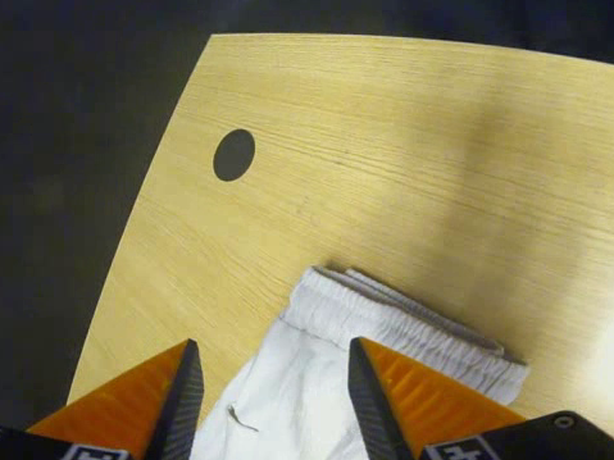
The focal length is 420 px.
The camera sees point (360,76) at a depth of 329 mm.
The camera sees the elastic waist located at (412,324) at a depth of 224 mm.
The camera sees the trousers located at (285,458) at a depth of 264 mm.
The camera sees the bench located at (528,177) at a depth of 232 mm.
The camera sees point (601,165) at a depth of 203 mm.
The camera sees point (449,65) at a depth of 283 mm.
